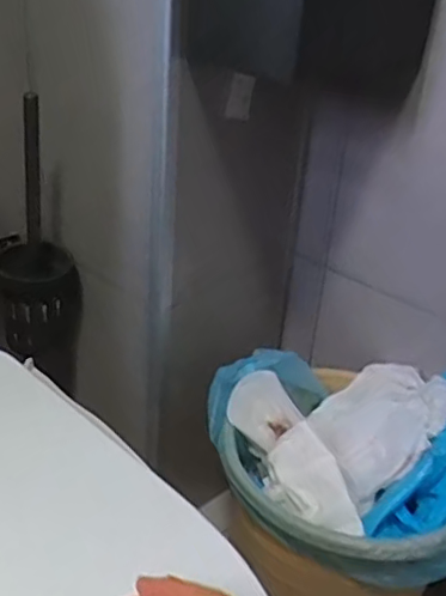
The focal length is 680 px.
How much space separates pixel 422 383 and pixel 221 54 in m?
0.438

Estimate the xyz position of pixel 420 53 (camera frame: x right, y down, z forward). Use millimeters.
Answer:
(198, -247, 711)

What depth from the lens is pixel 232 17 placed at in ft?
1.993

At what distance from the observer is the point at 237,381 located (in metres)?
0.774

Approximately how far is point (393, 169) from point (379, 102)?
0.077 meters

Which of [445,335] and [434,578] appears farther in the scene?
[445,335]

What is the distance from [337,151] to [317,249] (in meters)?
0.130

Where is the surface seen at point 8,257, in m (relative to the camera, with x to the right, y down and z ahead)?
(-0.251, -0.047, 0.781)

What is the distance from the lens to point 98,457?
60.1 cm

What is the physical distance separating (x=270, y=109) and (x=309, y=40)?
8.9cm

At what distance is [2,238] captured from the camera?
2.717 feet

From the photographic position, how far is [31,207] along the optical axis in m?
0.752

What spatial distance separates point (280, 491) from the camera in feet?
2.353

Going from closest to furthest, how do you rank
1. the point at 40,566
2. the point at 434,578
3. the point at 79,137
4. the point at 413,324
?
the point at 40,566 < the point at 434,578 < the point at 79,137 < the point at 413,324

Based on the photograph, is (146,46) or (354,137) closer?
(146,46)

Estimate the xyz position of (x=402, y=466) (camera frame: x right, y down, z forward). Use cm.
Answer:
(18.4, 17.3, 73.5)

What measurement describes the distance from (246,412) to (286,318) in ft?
0.670

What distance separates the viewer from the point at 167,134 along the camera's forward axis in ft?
2.162

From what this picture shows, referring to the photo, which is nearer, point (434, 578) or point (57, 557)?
point (57, 557)

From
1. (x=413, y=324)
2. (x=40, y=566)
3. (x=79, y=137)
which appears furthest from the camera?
(x=413, y=324)

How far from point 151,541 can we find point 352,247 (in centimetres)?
44.2

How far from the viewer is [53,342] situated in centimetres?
82.7

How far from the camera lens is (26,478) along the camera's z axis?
0.595m
